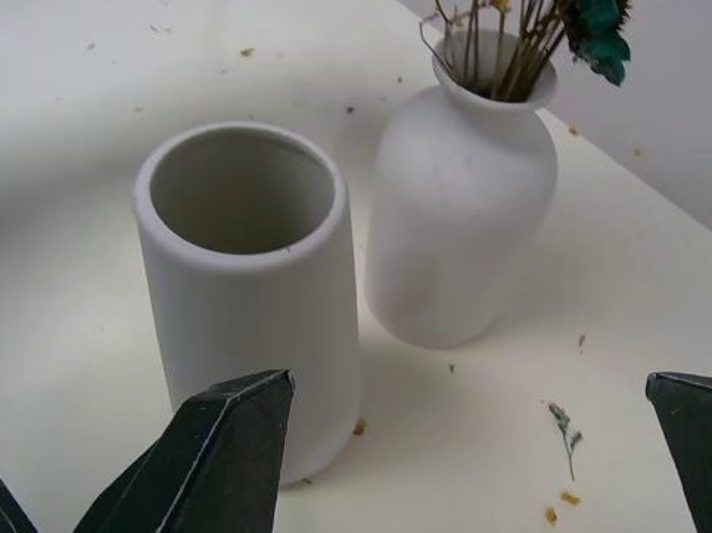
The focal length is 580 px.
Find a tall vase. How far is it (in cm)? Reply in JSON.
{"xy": [468, 162], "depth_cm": 22.3}
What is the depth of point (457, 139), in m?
0.220
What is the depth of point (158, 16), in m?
0.417
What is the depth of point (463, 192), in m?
0.228
